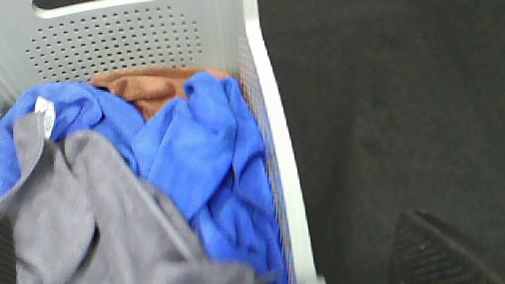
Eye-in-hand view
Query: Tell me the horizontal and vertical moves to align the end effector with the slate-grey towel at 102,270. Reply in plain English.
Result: Shift 6.9 cm to the left and 15.4 cm down.
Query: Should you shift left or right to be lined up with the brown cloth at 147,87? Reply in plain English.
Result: Left for the brown cloth at 147,87.
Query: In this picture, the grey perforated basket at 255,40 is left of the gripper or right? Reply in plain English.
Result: right
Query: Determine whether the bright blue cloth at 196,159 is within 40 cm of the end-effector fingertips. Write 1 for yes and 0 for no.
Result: 1
